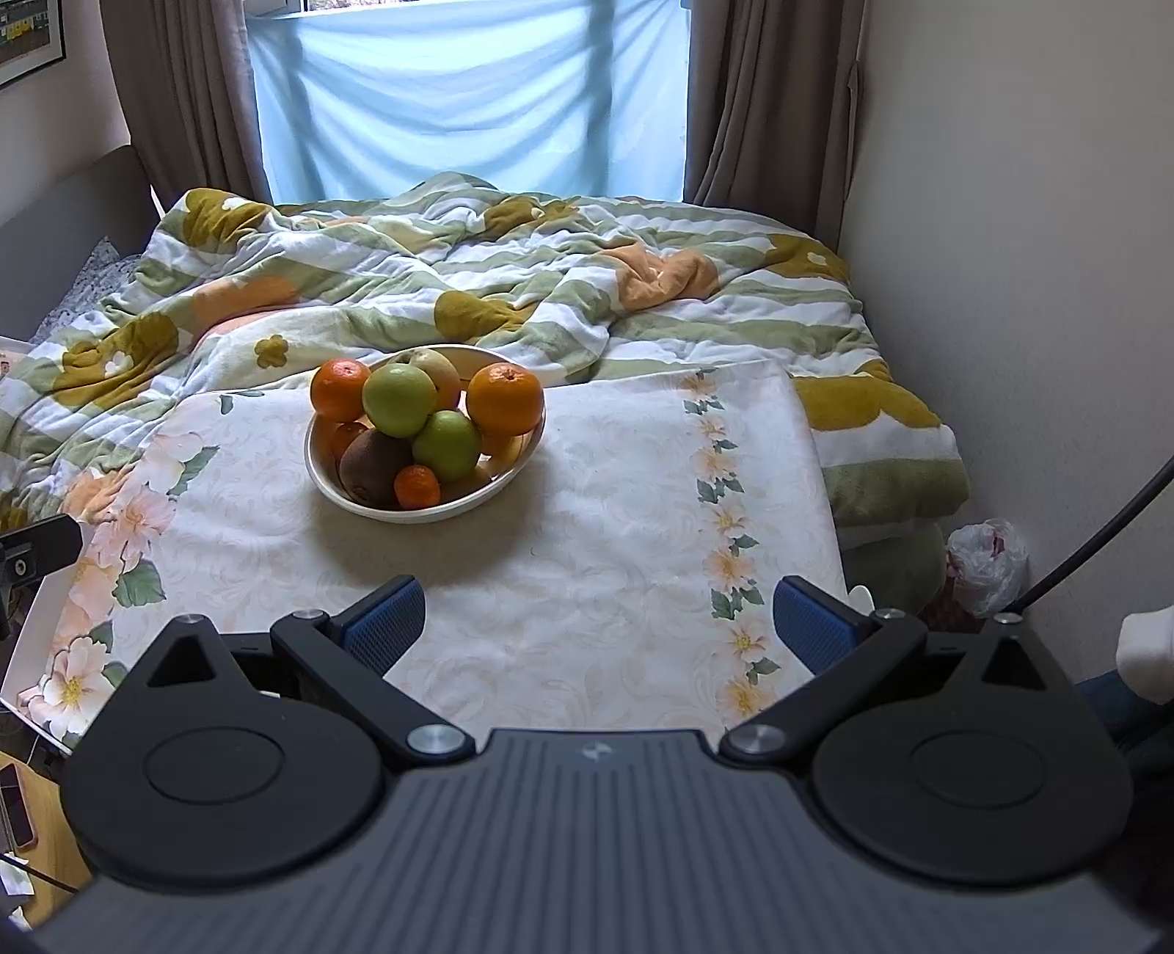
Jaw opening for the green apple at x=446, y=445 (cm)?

4.8 cm

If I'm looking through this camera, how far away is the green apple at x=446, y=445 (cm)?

38.3 cm

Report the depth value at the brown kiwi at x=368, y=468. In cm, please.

37.1 cm

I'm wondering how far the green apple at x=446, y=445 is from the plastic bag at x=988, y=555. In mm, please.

771 mm

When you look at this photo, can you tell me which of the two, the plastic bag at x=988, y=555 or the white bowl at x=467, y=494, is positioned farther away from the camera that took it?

the plastic bag

